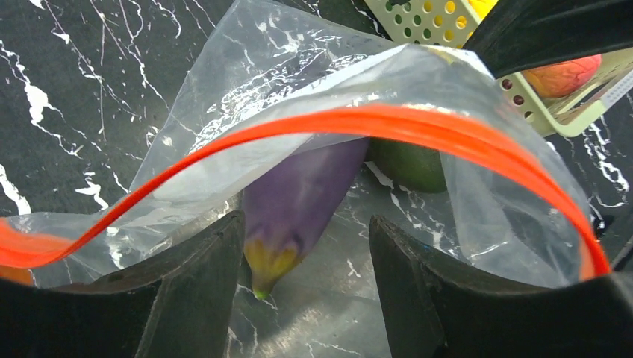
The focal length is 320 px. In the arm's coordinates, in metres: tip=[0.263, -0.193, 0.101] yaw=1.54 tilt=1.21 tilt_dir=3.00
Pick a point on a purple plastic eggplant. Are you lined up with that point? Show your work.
Purple plastic eggplant: pixel (291, 201)
Going straight down, the gripper lands at: (288, 232)
Offset right in the picture ≈ 0.000 m
Offset up in the picture ≈ 0.016 m
Picture right, in the arm's axes = (cos(yaw), sin(yaw)) = (cos(1.54), sin(1.54)) = (0.031, 1.000)
Picture up, in the arm's axes = (-sin(yaw), cos(yaw)) = (-1.000, 0.031)
Move = offset right × picture right + offset up × picture up = 0.000 × (0.031, 1.000) + 0.016 × (-1.000, 0.031) = (-0.016, 0.000) m
Target = tip + move = (0.263, -0.193) + (-0.016, 0.000) = (0.247, -0.193) m
Length of the move = √((-0.016)² + 0.000²) = 0.016 m
Lined up (within 0.02 m)? 0.016 < 0.02, so yes
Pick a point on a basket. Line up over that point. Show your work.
Basket: pixel (438, 22)
Going straight down, the gripper lands at: (288, 232)
Offset right in the picture ≈ 0.121 m
Offset up in the picture ≈ 0.181 m
Picture right, in the arm's axes = (cos(yaw), sin(yaw)) = (cos(1.54), sin(1.54)) = (0.031, 1.000)
Picture up, in the arm's axes = (-sin(yaw), cos(yaw)) = (-1.000, 0.031)
Move = offset right × picture right + offset up × picture up = 0.121 × (0.031, 1.000) + 0.181 × (-1.000, 0.031) = (-0.177, 0.127) m
Target = tip + move = (0.263, -0.193) + (-0.177, 0.127) = (0.086, -0.066) m
Length of the move = √((-0.177)² + 0.127²) = 0.218 m
Lined up already (within 0.02 m)? 0.218 ≥ 0.02, so no
